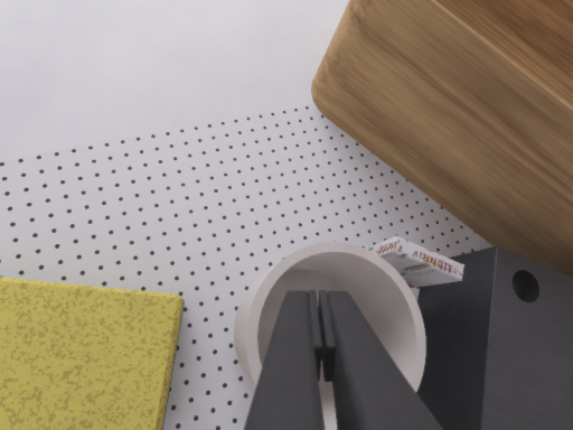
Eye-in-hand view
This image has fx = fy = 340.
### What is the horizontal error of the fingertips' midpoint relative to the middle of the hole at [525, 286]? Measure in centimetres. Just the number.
13.1

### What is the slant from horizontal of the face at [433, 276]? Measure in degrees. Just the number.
90

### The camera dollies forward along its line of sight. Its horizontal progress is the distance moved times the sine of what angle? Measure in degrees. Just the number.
21

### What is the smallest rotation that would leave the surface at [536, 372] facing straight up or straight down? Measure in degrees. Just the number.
0

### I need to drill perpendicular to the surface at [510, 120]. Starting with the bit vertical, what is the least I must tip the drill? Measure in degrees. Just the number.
90

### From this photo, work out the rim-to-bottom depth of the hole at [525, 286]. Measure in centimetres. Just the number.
0.8

